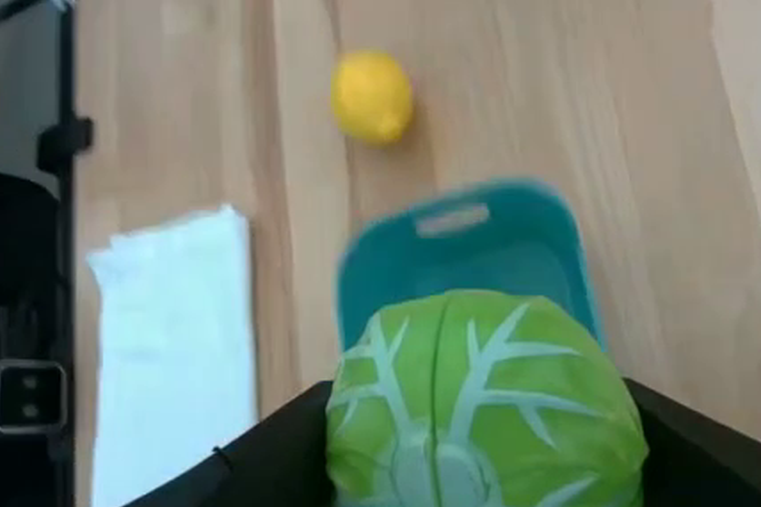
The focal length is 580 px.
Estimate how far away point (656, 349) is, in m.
0.250
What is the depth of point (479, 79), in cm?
30.2
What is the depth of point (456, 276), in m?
0.287
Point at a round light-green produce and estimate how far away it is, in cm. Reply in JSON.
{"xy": [489, 443], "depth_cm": 7.2}
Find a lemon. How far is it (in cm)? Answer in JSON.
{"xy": [370, 80], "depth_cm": 28.5}
